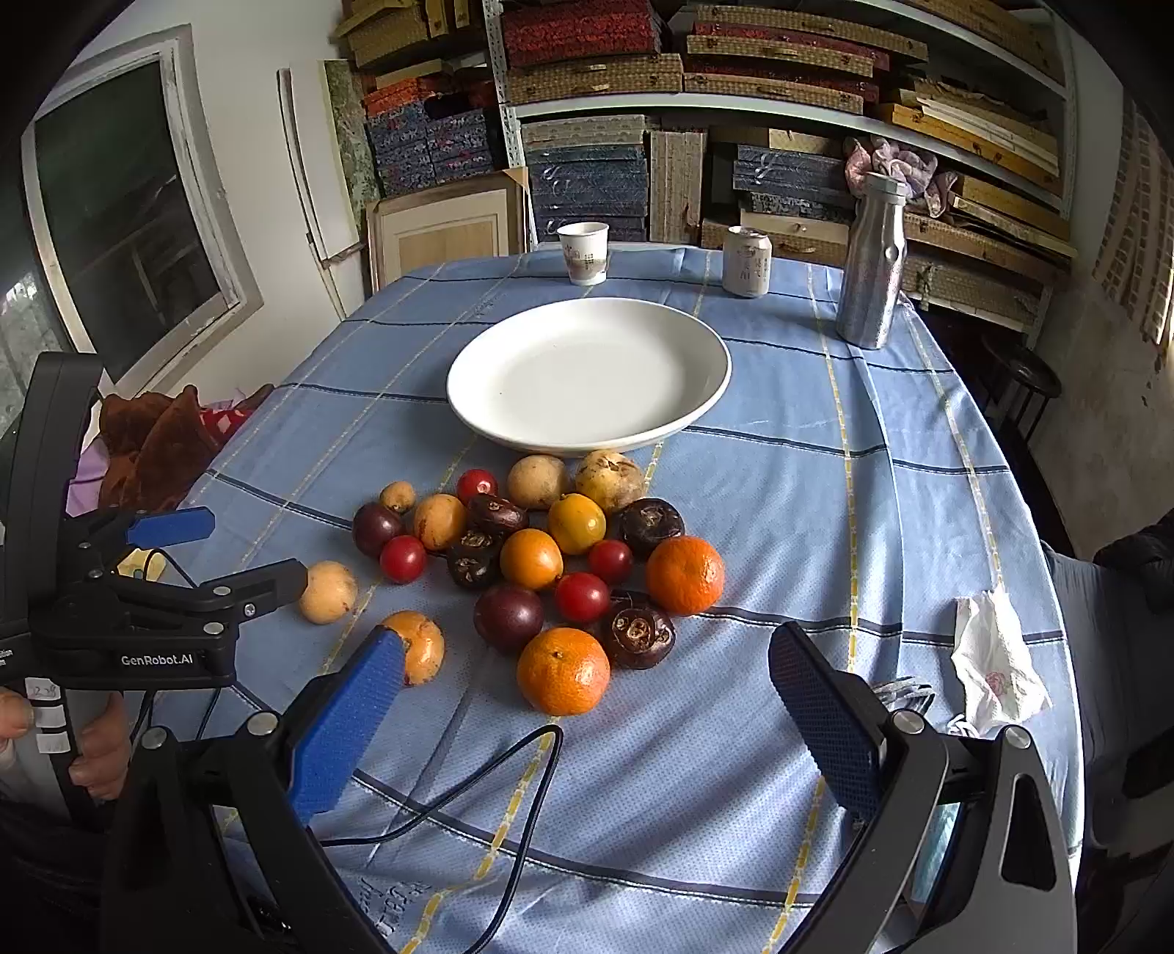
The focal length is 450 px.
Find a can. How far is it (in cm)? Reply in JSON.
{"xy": [748, 246], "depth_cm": 48.1}
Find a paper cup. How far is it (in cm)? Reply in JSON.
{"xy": [585, 240], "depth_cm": 54.2}
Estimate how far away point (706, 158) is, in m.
1.080
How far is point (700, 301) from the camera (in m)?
0.535
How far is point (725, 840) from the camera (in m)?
0.165
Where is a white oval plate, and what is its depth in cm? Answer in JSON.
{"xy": [569, 379], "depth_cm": 41.9}
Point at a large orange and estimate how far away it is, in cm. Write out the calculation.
Position in the image: (564, 671)
Opposite edges: (516, 671), (610, 671)
Apparent size = 610 - 516 = 94 px
True size ~ 4.6 cm
Distance = focal length * true size / apparent size = 450 * 4.6 / 94 = 22.0 cm
